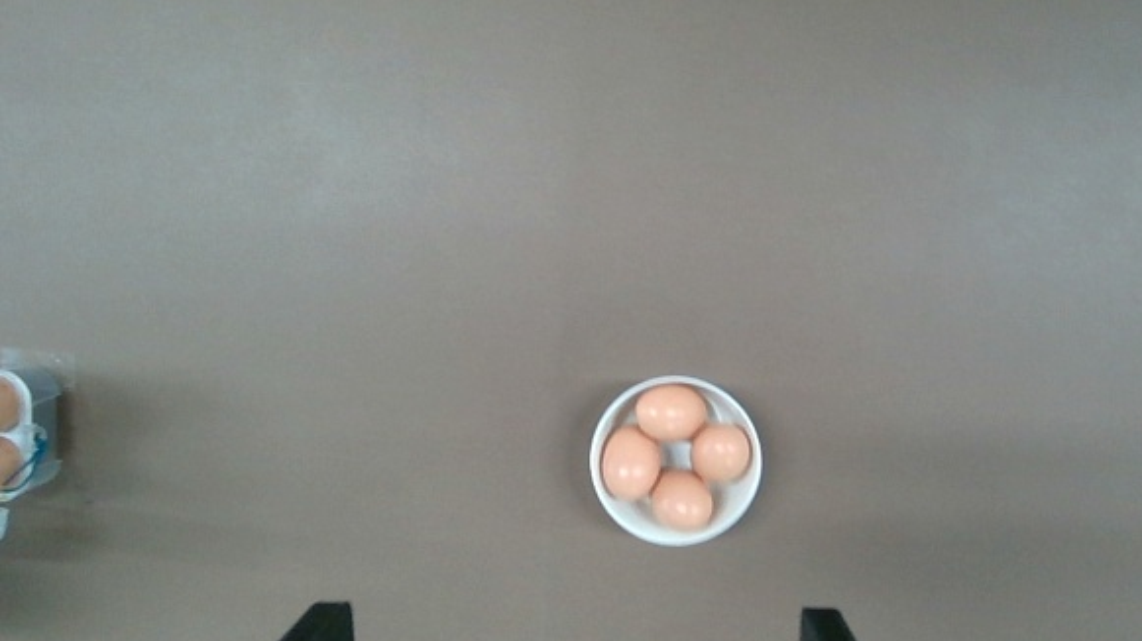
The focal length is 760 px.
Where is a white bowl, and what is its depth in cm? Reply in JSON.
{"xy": [732, 496], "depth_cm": 54.1}
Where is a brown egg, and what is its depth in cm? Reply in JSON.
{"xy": [679, 500], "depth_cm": 52.8}
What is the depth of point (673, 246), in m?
0.556
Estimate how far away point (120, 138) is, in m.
0.558
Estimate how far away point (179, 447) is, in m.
0.587
